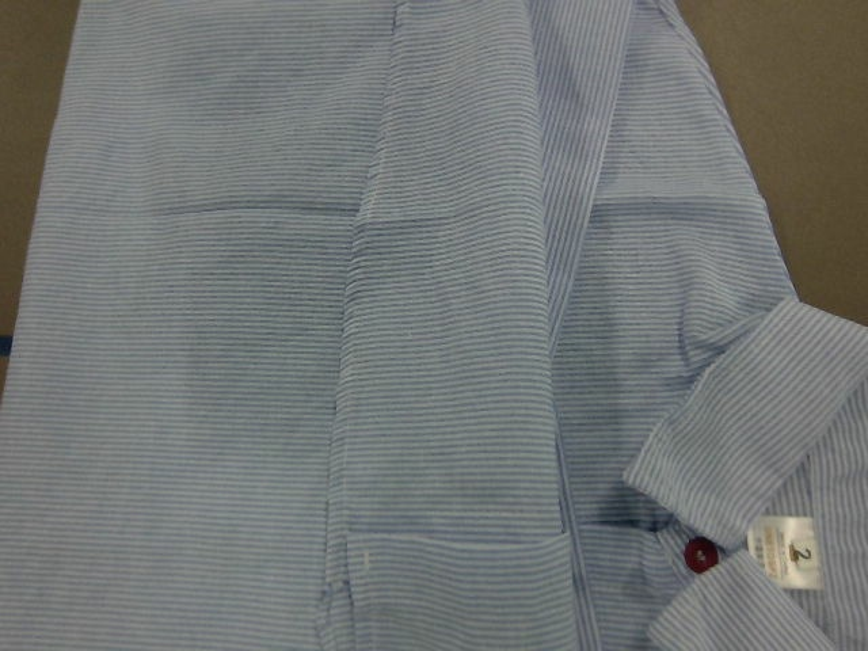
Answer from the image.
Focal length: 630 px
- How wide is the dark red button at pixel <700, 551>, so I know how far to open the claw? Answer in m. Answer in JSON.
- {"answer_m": 0.013}
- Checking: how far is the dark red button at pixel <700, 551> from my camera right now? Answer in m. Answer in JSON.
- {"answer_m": 0.237}
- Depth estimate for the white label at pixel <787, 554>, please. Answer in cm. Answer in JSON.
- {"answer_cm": 23.5}
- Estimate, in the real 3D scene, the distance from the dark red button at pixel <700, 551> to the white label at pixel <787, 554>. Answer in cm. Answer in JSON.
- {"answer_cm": 3.2}
